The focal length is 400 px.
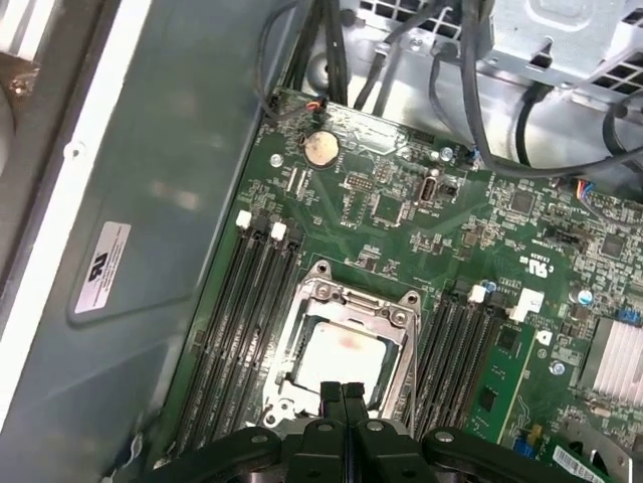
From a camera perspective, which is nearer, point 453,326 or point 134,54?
point 134,54

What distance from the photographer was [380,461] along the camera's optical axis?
0.302ft

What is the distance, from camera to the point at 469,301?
22.4 centimetres

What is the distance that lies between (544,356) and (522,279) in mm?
47

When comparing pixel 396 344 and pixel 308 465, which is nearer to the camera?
pixel 308 465

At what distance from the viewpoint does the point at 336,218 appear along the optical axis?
236 mm

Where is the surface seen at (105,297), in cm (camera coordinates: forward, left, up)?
(13.5, 7.3, -1.8)

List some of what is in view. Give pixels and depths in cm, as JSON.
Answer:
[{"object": "cpu cover", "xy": [355, 299], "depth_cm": 22.8}]

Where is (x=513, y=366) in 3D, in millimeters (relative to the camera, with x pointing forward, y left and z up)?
(202, -100, -62)

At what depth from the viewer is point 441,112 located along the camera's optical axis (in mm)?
245

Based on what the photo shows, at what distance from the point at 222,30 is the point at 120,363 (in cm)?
14.0

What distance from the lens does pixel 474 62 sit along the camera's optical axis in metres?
0.171

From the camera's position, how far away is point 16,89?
256 millimetres

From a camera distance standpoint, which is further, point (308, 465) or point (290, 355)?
point (290, 355)

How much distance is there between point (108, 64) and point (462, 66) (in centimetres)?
14.5

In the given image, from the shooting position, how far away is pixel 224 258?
0.237 m

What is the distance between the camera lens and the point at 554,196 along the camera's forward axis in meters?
0.233

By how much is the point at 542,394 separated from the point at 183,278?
0.698 feet
